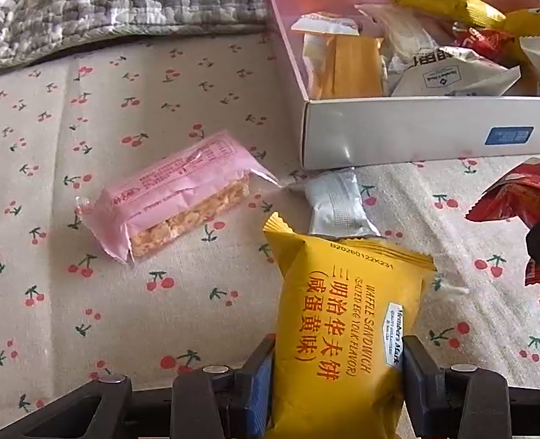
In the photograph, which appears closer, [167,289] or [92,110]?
[167,289]

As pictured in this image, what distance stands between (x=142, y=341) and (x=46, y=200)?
11.6 centimetres

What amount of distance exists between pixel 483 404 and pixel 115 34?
380 mm

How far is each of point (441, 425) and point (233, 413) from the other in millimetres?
46

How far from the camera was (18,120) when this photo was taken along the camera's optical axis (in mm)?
319

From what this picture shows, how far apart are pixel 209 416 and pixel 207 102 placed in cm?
26.9

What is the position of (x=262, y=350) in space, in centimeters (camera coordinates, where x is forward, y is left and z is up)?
(12.9, 0.2, -3.6)

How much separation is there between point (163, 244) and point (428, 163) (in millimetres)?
155

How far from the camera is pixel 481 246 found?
8.75 inches

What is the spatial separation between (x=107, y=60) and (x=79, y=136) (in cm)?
9.9

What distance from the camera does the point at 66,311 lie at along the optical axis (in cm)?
21.4

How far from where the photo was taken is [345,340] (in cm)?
12.9

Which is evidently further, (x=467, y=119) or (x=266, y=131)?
(x=266, y=131)

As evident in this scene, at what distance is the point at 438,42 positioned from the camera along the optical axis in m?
0.315

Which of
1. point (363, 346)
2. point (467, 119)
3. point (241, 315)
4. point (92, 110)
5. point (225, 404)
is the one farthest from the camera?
point (92, 110)

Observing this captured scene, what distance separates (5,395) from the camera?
0.604 feet

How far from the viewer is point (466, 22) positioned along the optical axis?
0.994ft

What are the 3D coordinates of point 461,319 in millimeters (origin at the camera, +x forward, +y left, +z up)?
(196, -84, -44)

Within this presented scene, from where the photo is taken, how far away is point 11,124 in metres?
0.316

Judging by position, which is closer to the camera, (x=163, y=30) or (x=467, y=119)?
(x=467, y=119)

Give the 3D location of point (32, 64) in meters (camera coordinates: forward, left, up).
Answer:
(0.371, 0.214, 0.135)

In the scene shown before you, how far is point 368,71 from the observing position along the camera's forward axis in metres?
0.277

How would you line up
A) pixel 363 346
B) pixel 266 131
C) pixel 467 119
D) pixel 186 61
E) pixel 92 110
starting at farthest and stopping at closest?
pixel 186 61, pixel 92 110, pixel 266 131, pixel 467 119, pixel 363 346
